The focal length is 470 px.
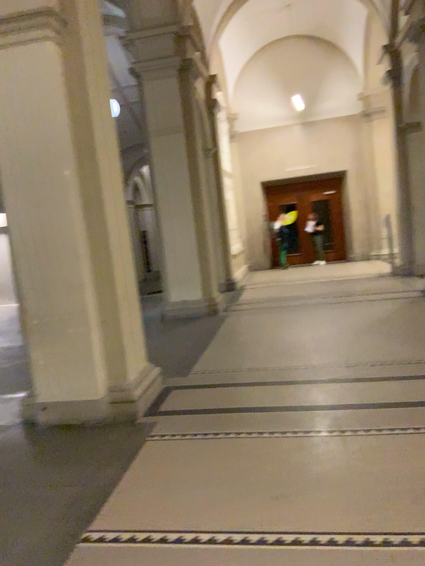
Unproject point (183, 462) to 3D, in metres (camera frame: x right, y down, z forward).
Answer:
(-0.19, 1.17, 3.06)

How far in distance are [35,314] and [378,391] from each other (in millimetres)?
2875

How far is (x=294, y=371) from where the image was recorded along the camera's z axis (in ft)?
15.0

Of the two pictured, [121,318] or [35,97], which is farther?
[121,318]

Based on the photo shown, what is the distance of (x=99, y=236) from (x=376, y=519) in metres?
2.85

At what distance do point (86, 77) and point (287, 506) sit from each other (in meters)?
3.40

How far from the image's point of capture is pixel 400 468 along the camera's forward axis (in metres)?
2.71

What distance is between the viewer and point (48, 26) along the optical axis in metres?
3.54

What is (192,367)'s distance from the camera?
4.99 metres

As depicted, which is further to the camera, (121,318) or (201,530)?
(121,318)

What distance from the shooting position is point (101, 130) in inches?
153

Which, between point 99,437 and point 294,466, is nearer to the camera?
point 294,466

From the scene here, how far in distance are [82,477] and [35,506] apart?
1.12 feet

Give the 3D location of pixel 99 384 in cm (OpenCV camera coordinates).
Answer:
(-94, 85, 390)

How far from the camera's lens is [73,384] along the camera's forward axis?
3914 mm

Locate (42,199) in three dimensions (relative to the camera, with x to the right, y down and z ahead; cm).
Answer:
(-134, -65, 371)

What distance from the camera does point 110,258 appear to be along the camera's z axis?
13.3ft

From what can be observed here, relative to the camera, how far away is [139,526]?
2.43 metres

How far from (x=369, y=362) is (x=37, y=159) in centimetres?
347

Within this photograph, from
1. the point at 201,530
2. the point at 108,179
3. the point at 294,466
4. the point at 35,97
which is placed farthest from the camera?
the point at 108,179

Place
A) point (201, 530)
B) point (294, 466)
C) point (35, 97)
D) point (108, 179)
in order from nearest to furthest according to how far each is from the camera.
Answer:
point (201, 530)
point (294, 466)
point (35, 97)
point (108, 179)

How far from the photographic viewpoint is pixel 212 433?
3.44m

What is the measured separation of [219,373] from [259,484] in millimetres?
2054
